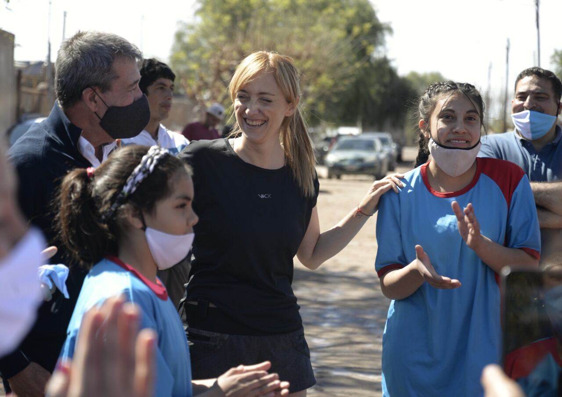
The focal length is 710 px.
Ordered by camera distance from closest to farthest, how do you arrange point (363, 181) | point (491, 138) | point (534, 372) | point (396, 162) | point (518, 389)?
1. point (518, 389)
2. point (534, 372)
3. point (491, 138)
4. point (363, 181)
5. point (396, 162)

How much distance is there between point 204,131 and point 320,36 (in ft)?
90.3

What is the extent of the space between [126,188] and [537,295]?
136 cm

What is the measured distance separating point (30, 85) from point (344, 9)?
31.6 m

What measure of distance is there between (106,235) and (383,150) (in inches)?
1031

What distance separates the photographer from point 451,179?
3.31 meters

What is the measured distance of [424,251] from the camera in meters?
3.06

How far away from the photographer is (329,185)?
25.2 m

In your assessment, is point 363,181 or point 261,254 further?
point 363,181

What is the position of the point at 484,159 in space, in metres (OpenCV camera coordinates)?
(0.96, -0.19, 3.35)

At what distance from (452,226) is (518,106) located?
189 cm

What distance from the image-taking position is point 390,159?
3250 cm

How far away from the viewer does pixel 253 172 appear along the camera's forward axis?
11.0 feet

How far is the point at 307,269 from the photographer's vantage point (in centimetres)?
1099

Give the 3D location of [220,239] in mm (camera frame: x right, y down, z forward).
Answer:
(-275, 186, 3215)

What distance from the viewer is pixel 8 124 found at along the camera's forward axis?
44.1 feet

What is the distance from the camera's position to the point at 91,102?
327cm

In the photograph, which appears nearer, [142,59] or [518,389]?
[518,389]

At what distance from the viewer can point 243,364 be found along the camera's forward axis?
3.19 m

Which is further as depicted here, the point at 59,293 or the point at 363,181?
the point at 363,181

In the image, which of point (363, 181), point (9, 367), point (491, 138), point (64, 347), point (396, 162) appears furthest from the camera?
point (396, 162)

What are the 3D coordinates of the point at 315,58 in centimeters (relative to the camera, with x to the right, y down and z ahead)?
(165, -665, 3369)

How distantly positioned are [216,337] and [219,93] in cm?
2369
